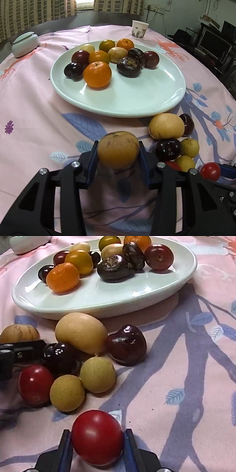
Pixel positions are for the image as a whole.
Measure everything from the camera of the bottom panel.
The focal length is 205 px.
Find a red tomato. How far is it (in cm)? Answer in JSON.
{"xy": [98, 437], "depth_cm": 10.6}
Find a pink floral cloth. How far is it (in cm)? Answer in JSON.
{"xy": [218, 366], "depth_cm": 14.5}
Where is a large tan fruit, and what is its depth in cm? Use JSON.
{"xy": [80, 332], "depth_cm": 15.8}
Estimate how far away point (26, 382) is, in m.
0.15
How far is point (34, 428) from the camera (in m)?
0.15
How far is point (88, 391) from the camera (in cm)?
16.0
